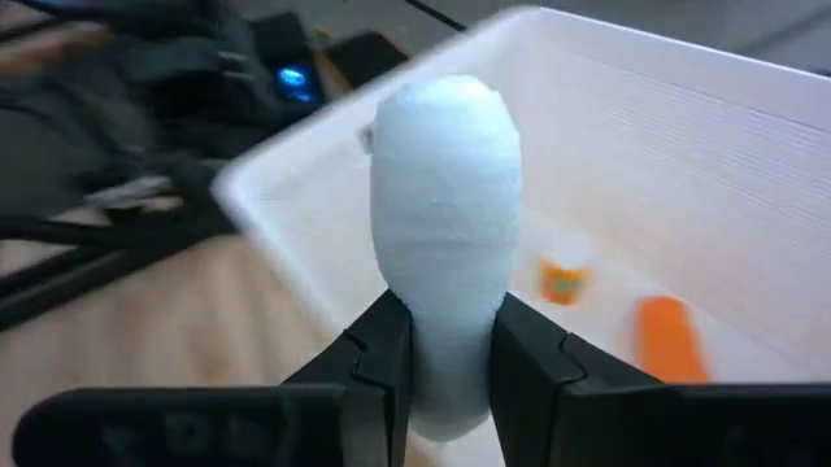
Operator: What is the true length of the small white cylinder seen at column 444, row 221, not its size in pixels? (in inches)
Robot: 3.2 inches
Operator: What's the range from the camera to the small white cylinder seen at column 444, row 221? (in inches)
Robot: 3.2 inches
Operator: How wide is the small white cylinder seen at column 444, row 221, for grasping purposes? (in inches)
Robot: 1.1 inches
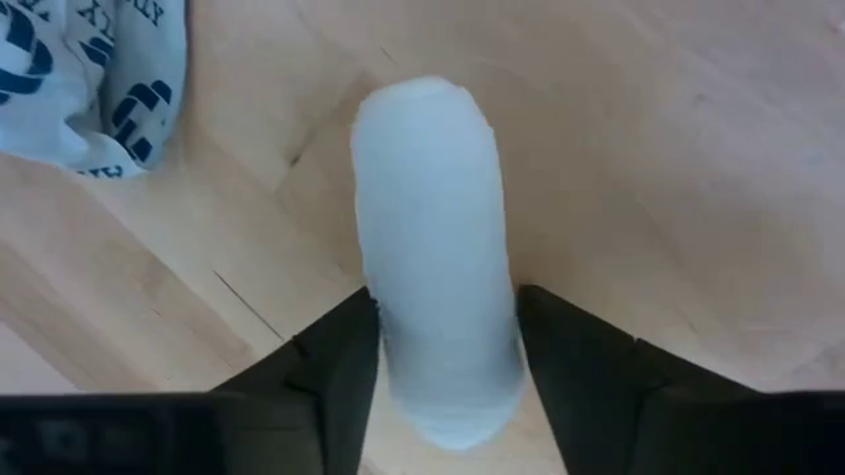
Operator: What is the true length of the white cylinder seen at column 436, row 238, not its size in pixels? (in inches)
Robot: 3.5 inches
Operator: What's the range from the camera to the white cylinder seen at column 436, row 238? (in inches)
Robot: 3.6 inches
Operator: How wide is the white cylinder seen at column 436, row 238, for grasping purposes? (in inches)
Robot: 1.3 inches
